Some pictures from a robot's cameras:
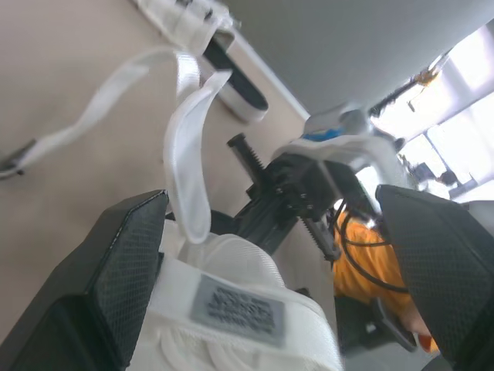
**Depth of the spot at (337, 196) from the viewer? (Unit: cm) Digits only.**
22.0

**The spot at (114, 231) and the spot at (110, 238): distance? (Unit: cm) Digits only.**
0.2

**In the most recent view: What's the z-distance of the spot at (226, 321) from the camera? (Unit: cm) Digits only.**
9.5

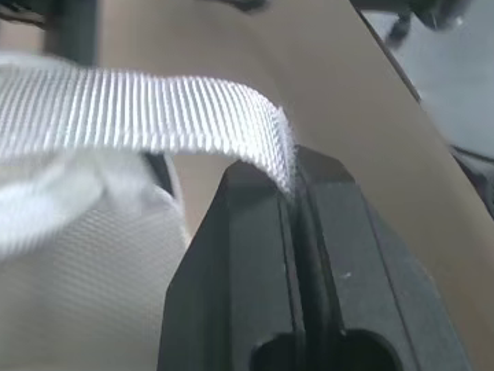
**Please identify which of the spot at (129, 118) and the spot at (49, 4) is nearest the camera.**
spot at (129, 118)

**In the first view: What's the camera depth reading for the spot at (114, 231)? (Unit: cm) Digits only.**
6.7

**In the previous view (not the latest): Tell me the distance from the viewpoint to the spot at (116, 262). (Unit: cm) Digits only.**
6.4

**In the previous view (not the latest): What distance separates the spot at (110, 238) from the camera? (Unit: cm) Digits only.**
6.5

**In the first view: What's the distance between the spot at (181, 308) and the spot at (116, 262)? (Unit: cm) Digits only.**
3.5

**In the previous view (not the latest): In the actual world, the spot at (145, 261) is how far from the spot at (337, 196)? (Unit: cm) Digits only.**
16.6

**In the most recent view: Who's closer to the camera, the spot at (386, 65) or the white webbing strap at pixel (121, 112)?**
white webbing strap at pixel (121, 112)

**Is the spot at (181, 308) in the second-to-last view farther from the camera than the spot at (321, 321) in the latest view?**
yes

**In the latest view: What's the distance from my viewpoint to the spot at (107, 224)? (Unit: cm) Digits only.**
9.7

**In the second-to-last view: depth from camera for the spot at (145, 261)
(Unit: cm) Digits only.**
8.2

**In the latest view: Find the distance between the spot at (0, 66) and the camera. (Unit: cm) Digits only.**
8.5

